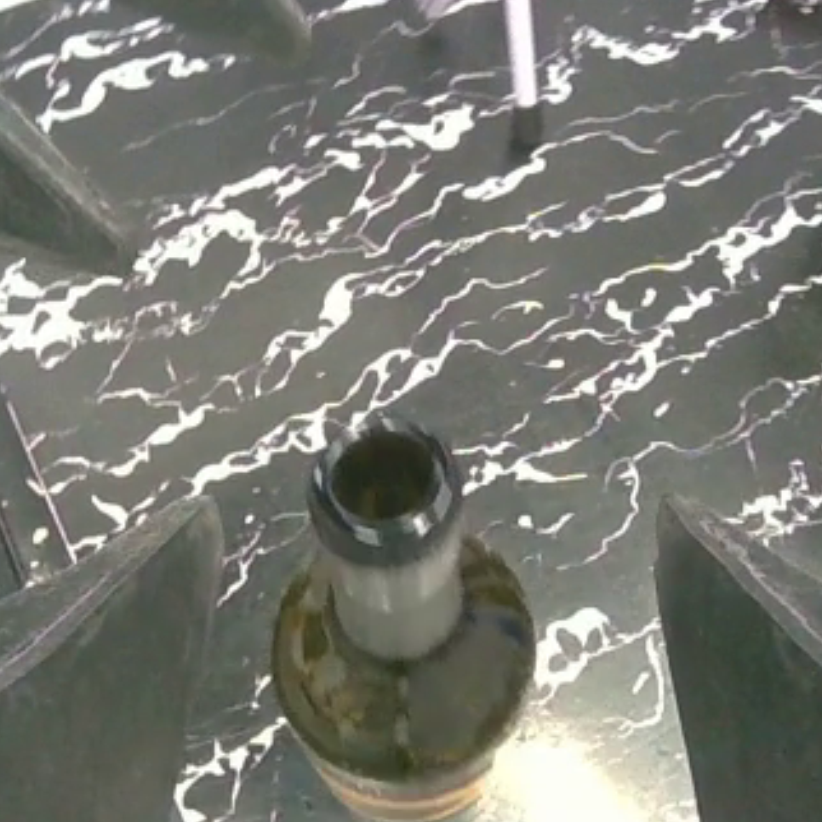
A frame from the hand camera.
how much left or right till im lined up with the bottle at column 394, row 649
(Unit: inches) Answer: left 0.4 inches
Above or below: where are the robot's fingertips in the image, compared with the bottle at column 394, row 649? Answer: above
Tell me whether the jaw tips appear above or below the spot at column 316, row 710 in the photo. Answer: above
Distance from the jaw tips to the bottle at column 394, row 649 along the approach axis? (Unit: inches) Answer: 1.0 inches
